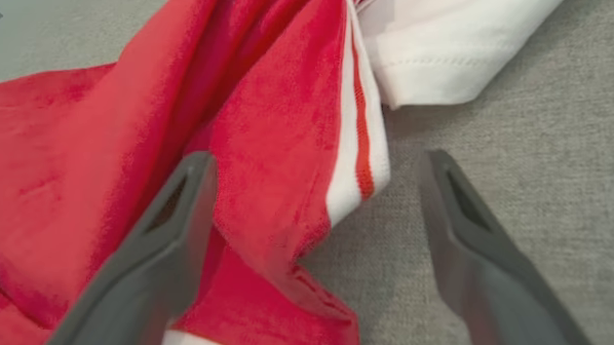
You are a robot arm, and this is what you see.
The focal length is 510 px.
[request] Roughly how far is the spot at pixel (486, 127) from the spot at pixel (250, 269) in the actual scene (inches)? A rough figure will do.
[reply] Roughly 3 in.
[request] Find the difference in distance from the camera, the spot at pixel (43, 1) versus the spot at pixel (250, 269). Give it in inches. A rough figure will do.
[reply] Roughly 13 in.
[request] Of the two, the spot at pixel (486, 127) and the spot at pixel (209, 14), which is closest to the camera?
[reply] The spot at pixel (486, 127).
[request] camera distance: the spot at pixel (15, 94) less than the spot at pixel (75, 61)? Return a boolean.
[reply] True
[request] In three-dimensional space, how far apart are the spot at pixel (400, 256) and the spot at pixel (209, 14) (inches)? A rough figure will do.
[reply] Roughly 4 in.
